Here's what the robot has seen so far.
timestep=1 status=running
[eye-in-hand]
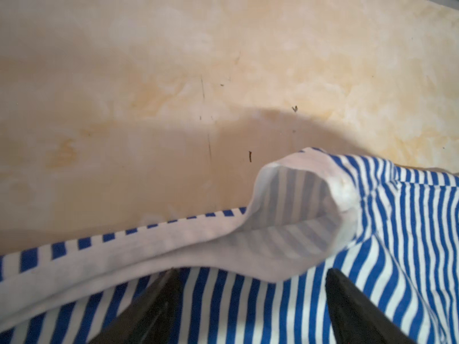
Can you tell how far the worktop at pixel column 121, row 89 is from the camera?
4.5 inches
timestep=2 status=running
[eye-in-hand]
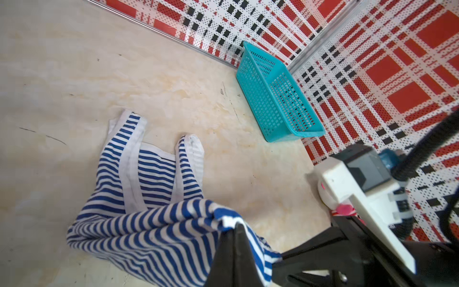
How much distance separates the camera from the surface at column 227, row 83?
21.7 inches
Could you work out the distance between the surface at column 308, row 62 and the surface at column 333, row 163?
30.1 inches
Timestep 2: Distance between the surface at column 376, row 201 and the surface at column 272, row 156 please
14.6 inches
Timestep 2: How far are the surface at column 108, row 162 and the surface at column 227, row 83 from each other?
16.6 inches
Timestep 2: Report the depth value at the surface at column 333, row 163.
5.7 inches
